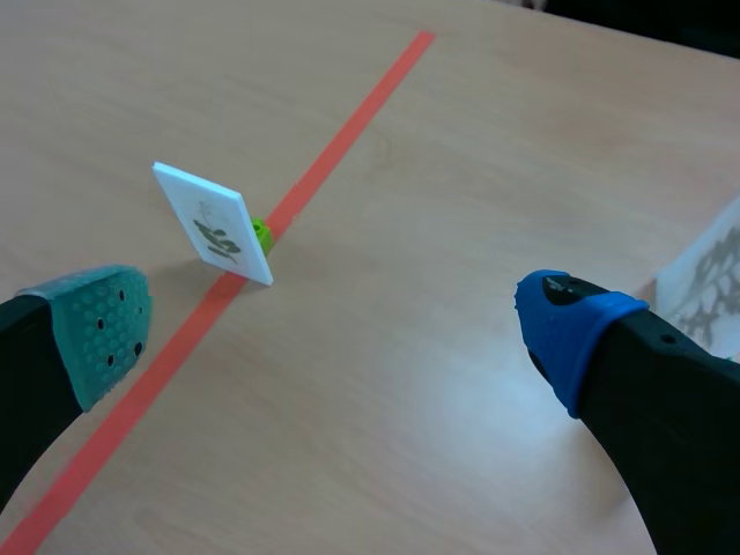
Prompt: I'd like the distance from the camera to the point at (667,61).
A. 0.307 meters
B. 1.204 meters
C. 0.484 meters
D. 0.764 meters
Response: C.

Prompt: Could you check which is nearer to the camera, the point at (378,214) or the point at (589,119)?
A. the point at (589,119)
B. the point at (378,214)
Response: B.

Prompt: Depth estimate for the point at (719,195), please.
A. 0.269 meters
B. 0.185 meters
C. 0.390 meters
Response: C.

